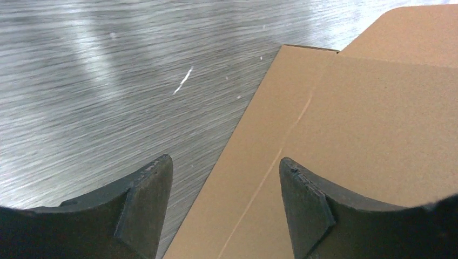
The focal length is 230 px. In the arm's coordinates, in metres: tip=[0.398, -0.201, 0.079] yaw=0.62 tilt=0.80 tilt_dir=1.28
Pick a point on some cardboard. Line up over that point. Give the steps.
Cardboard: pixel (323, 110)
Going straight down, the gripper lands at: (179, 130)
Offset right in the image ~ 0.083 m
Offset up in the image ~ 0.020 m
Image right, in the arm's axes = (cos(yaw), sin(yaw)) = (cos(0.62), sin(0.62)) = (0.814, 0.581)
Image up, in the arm's axes = (-sin(yaw), cos(yaw)) = (-0.581, 0.814)
Move = offset right * image right + offset up * image up = 0.083 * (0.814, 0.581) + 0.020 * (-0.581, 0.814) = (0.056, 0.065) m
Goal = tip + move = (0.398, -0.201) + (0.056, 0.065) = (0.454, -0.136) m
Distance to move = sqrt(0.056**2 + 0.065**2) = 0.086 m
Lined up to begin with (within 0.02 m)? 0.086 >= 0.02, so no
